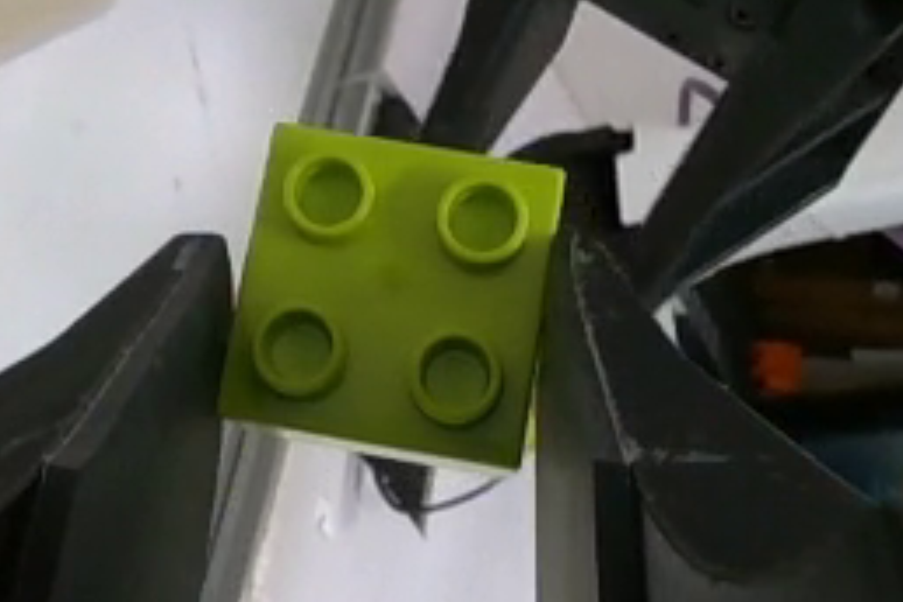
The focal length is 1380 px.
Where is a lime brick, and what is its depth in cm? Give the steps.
Pixel: (397, 257)
Edge pixels: (368, 449), (418, 149)
Size in pixels = sqrt((418 - 368)^2 + (449 - 149)^2) = 304 px
Physical size: about 3.1 cm
Distance = focal length * physical size / size in pixels = 1380 * 3.1 / 304 = 14.1 cm
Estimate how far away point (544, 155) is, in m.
0.647
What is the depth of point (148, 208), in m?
0.549
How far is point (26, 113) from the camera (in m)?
0.497
